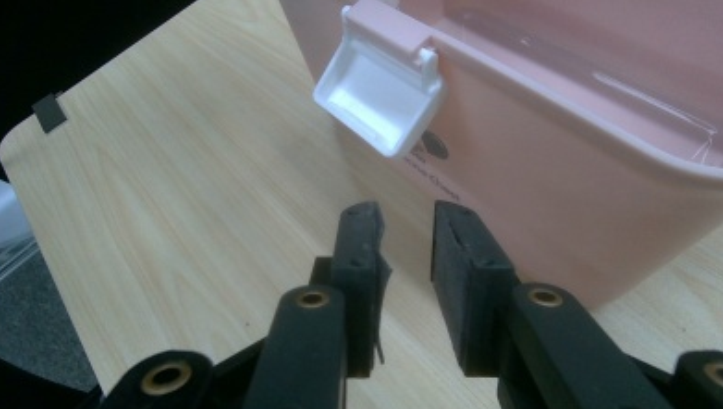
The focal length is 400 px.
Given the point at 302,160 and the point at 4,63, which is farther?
the point at 4,63

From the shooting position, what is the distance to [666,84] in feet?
0.766

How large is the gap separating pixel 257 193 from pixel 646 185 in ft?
0.727

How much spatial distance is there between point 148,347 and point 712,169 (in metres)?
0.263

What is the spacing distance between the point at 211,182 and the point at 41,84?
0.990 ft

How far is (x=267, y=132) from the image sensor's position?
0.962 feet

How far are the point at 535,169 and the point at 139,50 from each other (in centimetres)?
37.9

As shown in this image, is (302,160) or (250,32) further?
(250,32)

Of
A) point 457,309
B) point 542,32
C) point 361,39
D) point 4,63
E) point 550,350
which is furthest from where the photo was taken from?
point 4,63

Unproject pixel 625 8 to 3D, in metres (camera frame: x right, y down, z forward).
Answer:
(0.152, -0.113, 0.227)

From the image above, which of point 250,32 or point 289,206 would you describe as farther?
point 250,32

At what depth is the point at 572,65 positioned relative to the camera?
10.39 inches

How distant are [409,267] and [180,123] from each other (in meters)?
0.216

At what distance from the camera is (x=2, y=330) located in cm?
100.1

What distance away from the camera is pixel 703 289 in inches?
7.44

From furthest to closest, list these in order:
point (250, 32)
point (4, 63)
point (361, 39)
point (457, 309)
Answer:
point (4, 63), point (250, 32), point (361, 39), point (457, 309)

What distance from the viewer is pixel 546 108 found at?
0.338ft

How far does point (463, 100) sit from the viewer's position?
5.10 inches

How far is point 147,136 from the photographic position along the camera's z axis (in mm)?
317

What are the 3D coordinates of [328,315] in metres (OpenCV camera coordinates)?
(-0.005, 0.018, 0.066)

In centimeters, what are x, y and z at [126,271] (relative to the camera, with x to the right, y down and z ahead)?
(-15.2, 4.3, 26.0)

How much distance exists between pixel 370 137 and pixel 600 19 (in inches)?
7.82

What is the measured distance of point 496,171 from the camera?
0.145 m
